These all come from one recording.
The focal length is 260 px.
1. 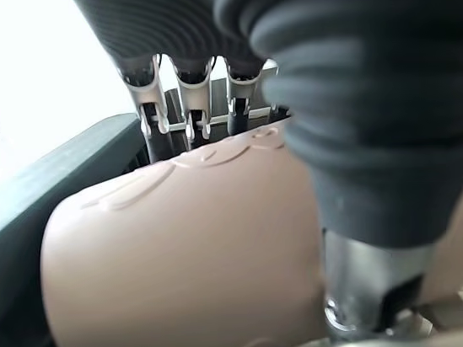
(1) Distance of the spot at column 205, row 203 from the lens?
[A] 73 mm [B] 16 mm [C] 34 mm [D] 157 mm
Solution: [A] 73 mm
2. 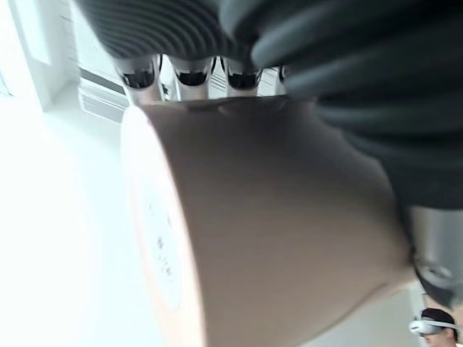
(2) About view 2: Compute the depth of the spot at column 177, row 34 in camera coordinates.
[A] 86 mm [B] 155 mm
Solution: [A] 86 mm
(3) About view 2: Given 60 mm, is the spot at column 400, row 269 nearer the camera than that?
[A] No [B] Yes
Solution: [A] No
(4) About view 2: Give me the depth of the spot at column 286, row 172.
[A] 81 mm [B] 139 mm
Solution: [A] 81 mm
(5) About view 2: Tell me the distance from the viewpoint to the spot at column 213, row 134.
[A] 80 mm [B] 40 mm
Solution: [A] 80 mm
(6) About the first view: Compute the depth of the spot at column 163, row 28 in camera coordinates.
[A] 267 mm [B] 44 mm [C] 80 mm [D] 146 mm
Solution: [C] 80 mm
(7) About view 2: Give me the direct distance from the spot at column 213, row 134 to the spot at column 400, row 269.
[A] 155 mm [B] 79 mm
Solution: [B] 79 mm
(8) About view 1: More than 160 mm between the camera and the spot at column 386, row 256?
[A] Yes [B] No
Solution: [B] No
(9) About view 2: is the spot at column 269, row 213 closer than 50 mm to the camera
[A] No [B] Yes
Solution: [A] No
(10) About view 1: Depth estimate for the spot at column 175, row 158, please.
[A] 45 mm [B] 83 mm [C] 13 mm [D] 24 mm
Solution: [B] 83 mm
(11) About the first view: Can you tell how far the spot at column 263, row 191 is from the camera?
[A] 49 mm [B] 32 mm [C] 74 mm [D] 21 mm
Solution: [C] 74 mm
